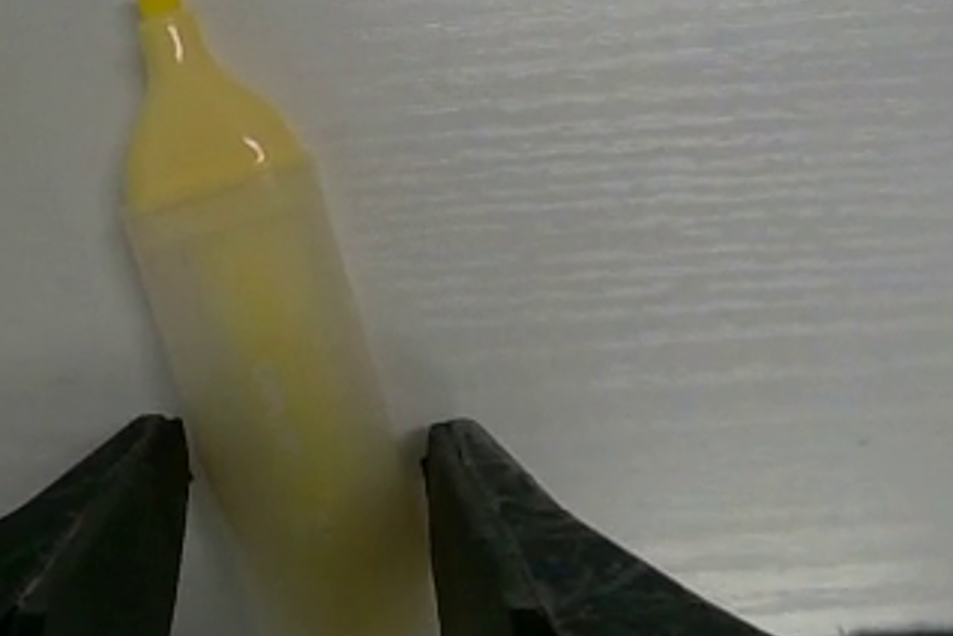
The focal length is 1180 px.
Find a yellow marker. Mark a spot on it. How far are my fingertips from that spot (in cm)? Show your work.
Where the fingertips would meet: pixel (295, 438), depth ≈ 14.9 cm
Yellow marker: pixel (229, 226), depth ≈ 14.0 cm
Ahead = object depth − fingertip depth = 14.0 − 14.9 = -0.9 cm
Right of the fingertips ≈ -0.8 cm
Down from the fingertips ≈ -2.6 cm
Straight-line distance = √(ahead² + right² + down²) = √((-0.9)² + (-0.8)² + (-2.6)²) = 2.9 cm
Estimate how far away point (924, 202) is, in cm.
14.8
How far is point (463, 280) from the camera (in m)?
0.149
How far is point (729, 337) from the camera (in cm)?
14.9
